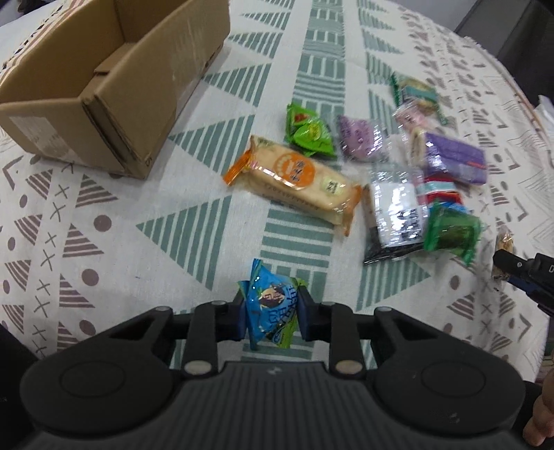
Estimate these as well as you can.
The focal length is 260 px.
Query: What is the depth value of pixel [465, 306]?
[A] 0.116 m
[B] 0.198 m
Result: B
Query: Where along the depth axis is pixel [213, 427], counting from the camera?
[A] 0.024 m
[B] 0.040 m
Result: B
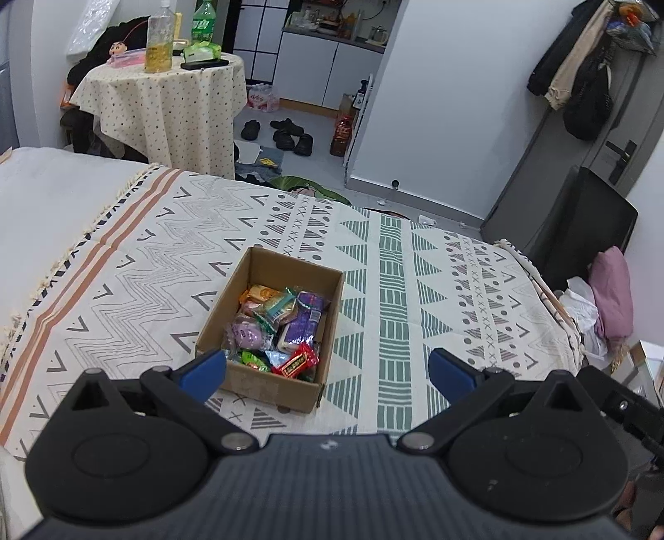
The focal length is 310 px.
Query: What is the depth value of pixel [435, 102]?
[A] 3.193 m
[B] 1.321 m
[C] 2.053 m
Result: B
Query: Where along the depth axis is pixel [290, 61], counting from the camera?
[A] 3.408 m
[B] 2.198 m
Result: B
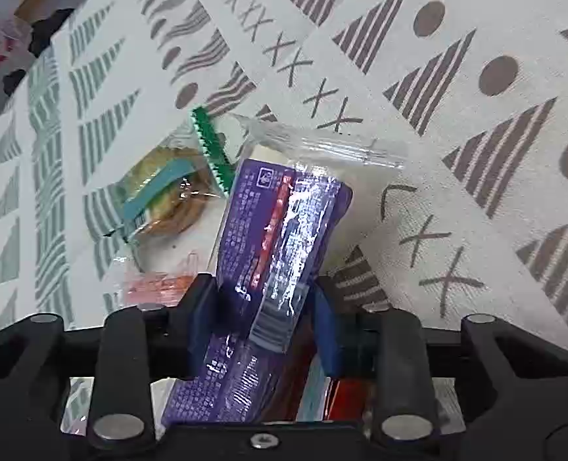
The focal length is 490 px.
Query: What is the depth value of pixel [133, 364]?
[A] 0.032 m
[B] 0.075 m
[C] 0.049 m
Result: B
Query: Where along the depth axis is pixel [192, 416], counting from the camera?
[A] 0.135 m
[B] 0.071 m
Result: A
